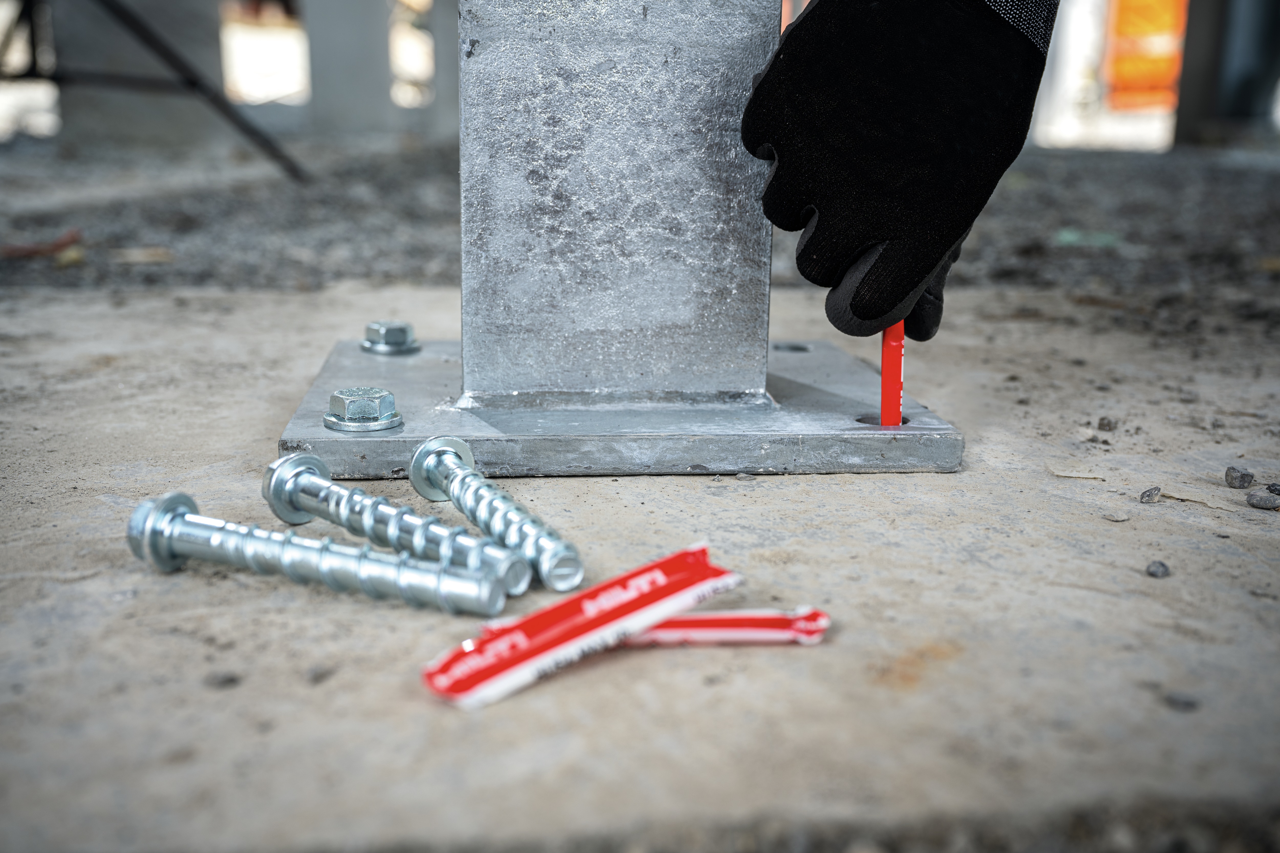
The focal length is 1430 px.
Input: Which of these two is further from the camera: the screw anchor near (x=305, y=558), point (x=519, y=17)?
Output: That's point (x=519, y=17).
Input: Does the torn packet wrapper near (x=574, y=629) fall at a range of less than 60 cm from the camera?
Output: Yes.
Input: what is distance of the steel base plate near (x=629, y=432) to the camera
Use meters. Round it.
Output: 0.53 m.
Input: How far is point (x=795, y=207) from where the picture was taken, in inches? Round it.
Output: Roughly 21 in from the viewpoint.
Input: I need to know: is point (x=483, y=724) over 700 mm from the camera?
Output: No.
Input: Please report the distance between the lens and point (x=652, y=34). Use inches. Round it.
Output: Around 22 in.
